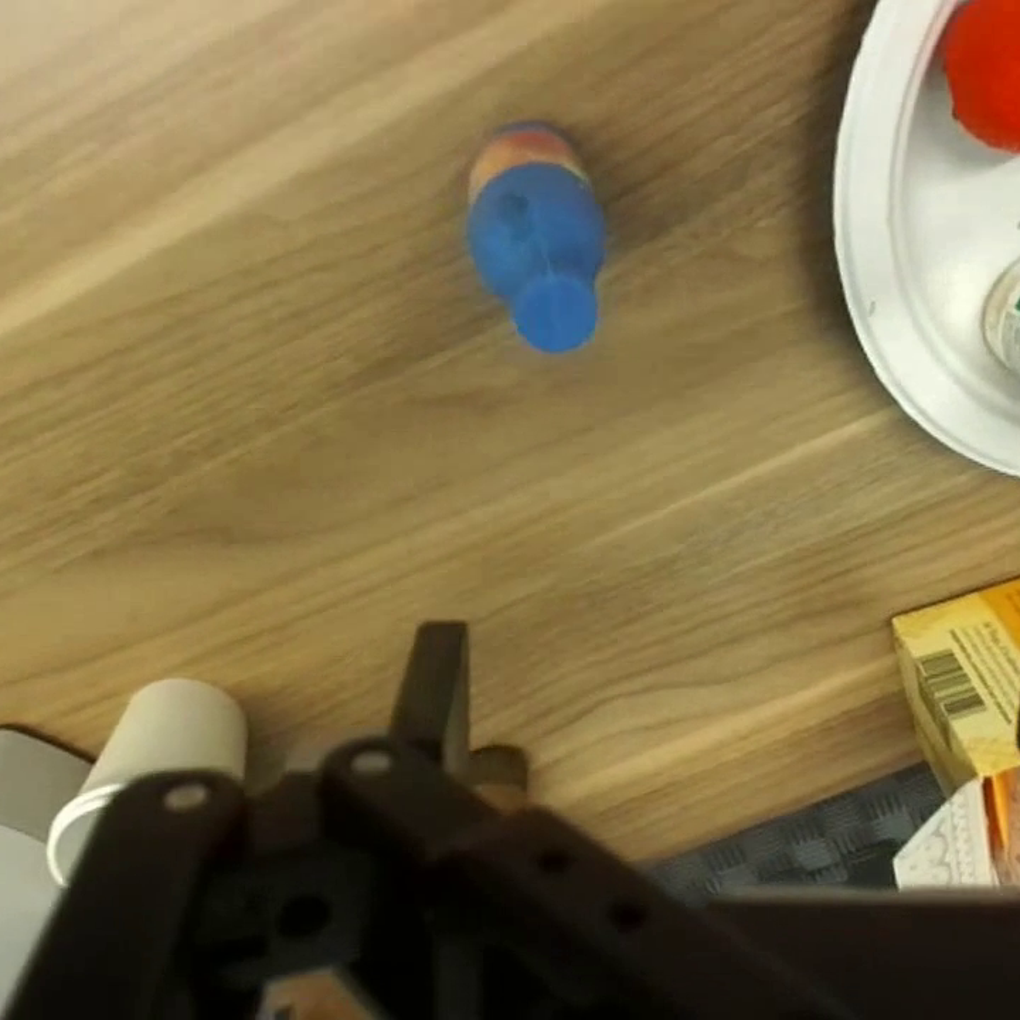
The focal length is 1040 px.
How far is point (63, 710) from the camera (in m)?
0.392
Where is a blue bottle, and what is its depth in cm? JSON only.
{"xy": [540, 241], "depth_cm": 22.4}
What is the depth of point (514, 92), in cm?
28.7
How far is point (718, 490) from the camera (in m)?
0.362
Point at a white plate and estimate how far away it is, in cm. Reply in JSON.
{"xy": [925, 325], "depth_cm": 31.6}
